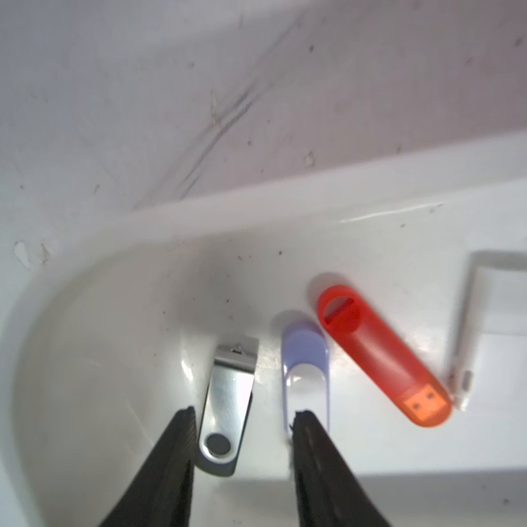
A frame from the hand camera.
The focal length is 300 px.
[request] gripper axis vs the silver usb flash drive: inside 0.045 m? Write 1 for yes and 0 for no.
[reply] 1
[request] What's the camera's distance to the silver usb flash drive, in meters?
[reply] 0.124 m
